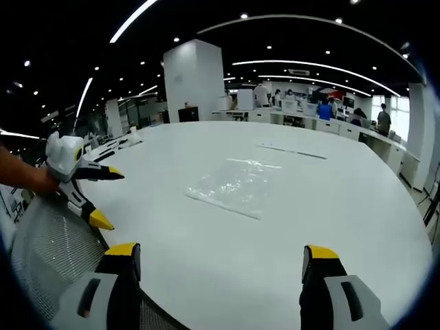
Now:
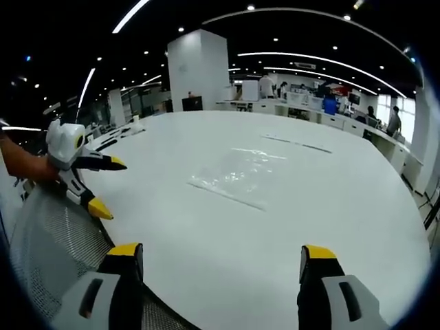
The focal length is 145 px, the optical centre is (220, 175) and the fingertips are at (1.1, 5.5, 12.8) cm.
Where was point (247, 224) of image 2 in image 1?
[243, 234]
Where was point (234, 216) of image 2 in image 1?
[230, 227]
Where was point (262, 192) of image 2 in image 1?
[258, 201]
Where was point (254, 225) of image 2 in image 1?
[250, 235]
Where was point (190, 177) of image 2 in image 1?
[187, 188]
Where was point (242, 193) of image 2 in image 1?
[238, 204]
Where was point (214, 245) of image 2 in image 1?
[210, 255]
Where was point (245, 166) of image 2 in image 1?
[241, 176]
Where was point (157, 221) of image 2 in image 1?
[155, 231]
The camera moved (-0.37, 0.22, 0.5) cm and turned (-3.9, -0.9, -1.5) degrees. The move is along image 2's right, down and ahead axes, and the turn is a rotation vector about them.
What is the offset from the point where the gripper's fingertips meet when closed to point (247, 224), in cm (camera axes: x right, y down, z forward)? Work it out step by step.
Same point in image 1: (243, 234)
Lens distortion: small
Without the rotation = (243, 234) rotated by (3.9, 0.9, 1.5) degrees = (243, 224)
Disparity in x = 243 - 247 = -4 px, too small to triangulate
Depth by eye ≈ 21.1 cm
Right of the camera ≈ 4.1 cm
Down from the camera ≈ 7.5 cm
Offset = (right, down, depth) - fingertips = (4.1, 7.5, 21.1) - (1.1, 5.5, 12.8) = (3.0, 2.0, 8.3) cm
Between the fingers? no
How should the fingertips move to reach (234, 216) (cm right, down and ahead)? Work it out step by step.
Same point in image 1: (230, 227)
Lens distortion: small
Without the rotation = (230, 227) rotated by (3.9, 0.9, 1.5) degrees = (231, 216)
Disparity in x = 231 - 234 = -3 px, too small to triangulate
Depth by eye ≈ 22.6 cm
Right of the camera ≈ 2.2 cm
Down from the camera ≈ 6.6 cm
Offset = (right, down, depth) - fingertips = (2.2, 6.6, 22.6) - (1.1, 5.5, 12.8) = (1.1, 1.1, 9.8) cm
Between the fingers? no
